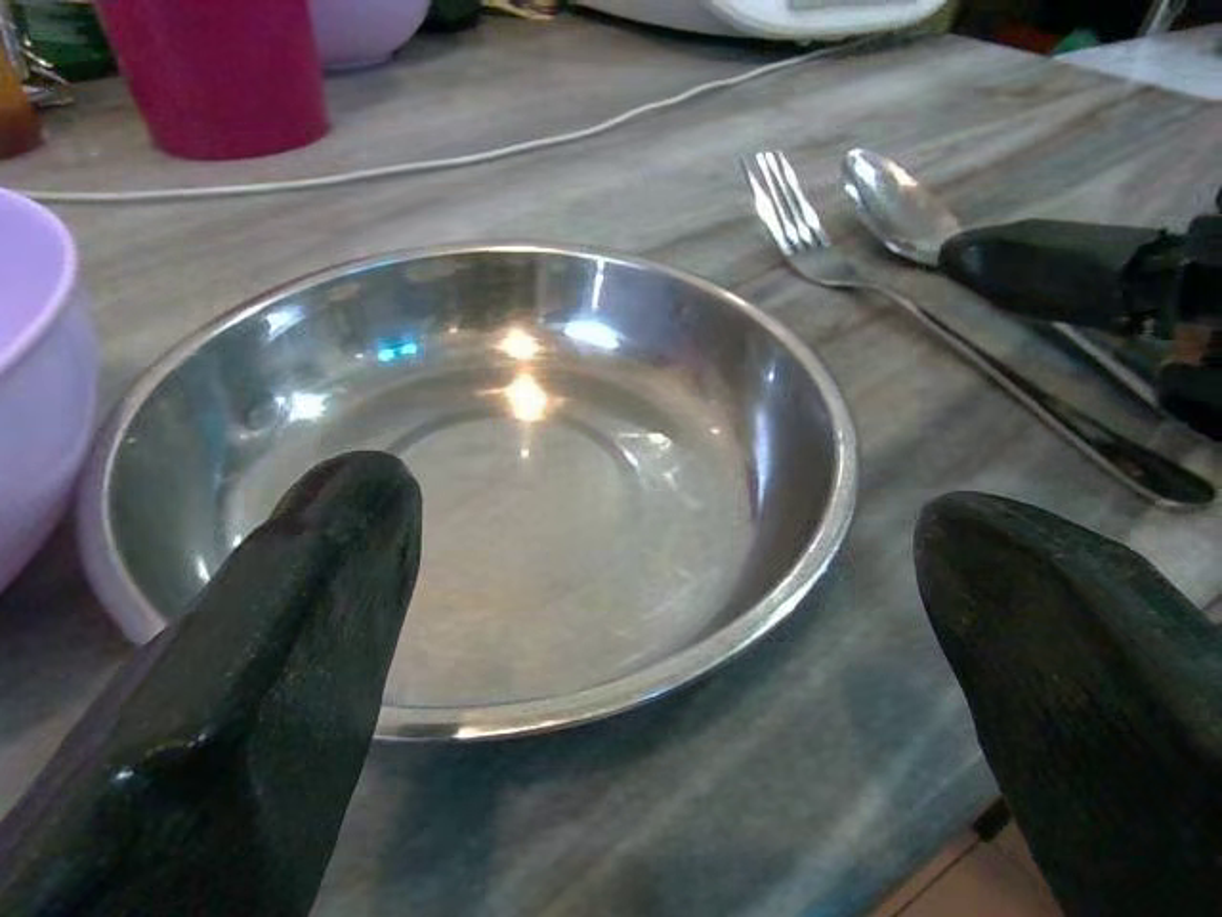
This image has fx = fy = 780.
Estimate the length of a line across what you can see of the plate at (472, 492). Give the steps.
Physical size ≈ 15.1 cm
Edges: (79, 519), (857, 467)
Size in pixels = √((857 - 79)² + (519 - 467)²) = 780 px
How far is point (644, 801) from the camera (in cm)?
14.1
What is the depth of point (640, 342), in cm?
22.3
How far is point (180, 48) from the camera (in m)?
0.332
